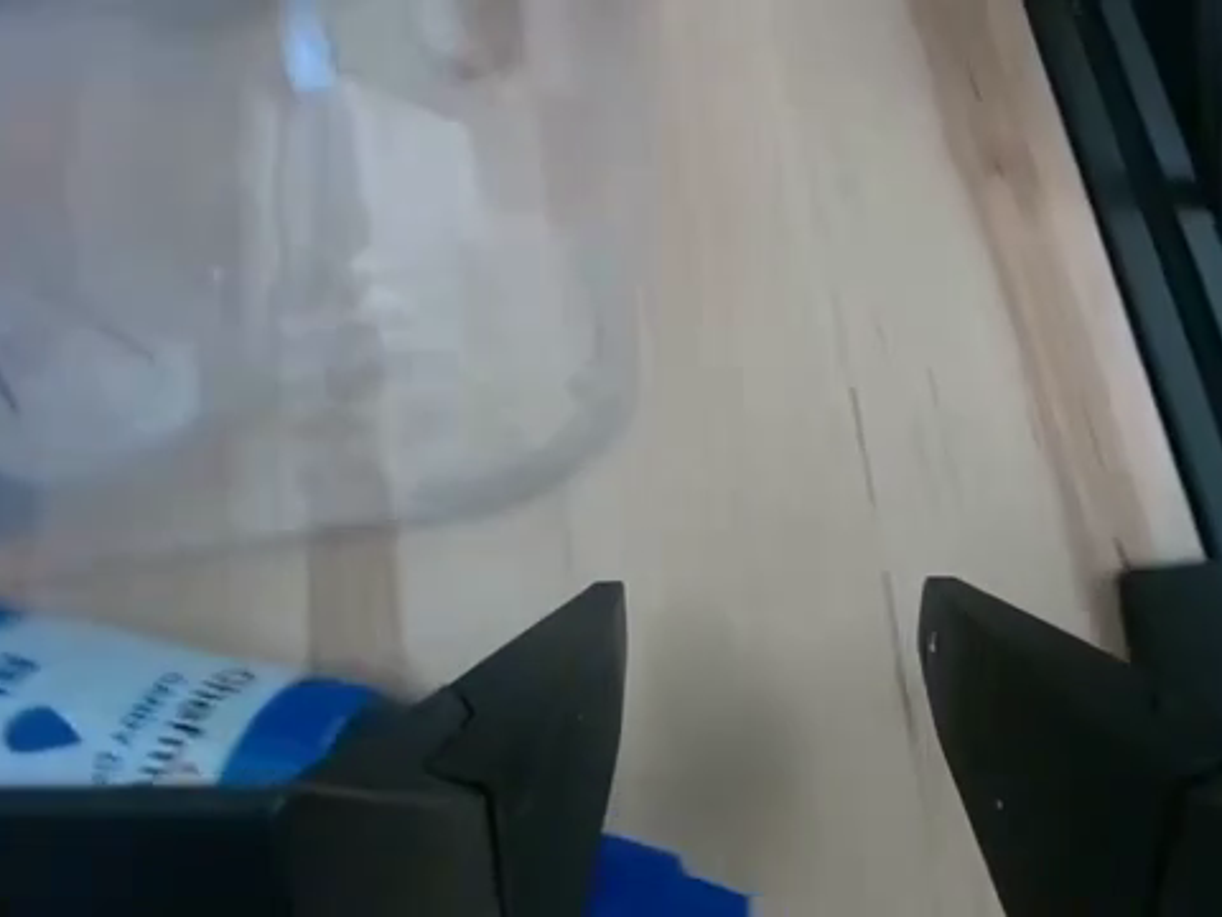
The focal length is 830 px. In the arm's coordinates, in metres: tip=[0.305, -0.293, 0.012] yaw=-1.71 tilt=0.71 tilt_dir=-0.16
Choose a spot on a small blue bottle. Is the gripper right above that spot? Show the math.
Small blue bottle: at (64, 727)
Where the gripper would land: (770, 635)
Gap right in the image ≈ -0.083 m
Gap up in the image ≈ -0.016 m
Image right, in the arm's axes = (cos(yaw), sin(yaw)) = (cos(-1.71), sin(-1.71)) = (-0.139, -0.990)
Image up, in the arm's axes = (-sin(yaw), cos(yaw)) = (0.990, -0.139)
Move = gap right × image right + gap up × image up = -0.083 × (-0.139, -0.990) + (-0.016) × (0.990, -0.139) = (-0.004, 0.084) m
Target = tip + move = (0.305, -0.293) + (-0.004, 0.084) = (0.301, -0.209) m
Distance to move = √((-0.004)² + 0.084²) = 0.084 m
Lined up (within 0.02 m)? 0.084 ≥ 0.02, so no
